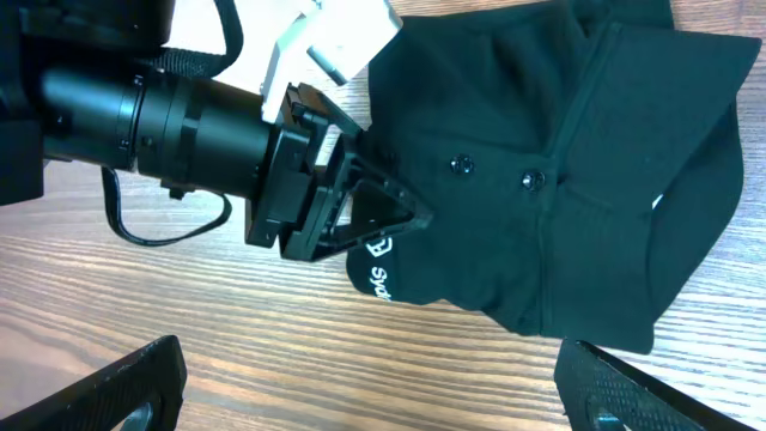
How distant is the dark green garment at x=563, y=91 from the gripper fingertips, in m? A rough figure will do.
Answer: The gap from the gripper tips to the dark green garment at x=563, y=91 is around 0.22 metres.
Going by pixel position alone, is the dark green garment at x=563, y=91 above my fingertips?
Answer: Yes.
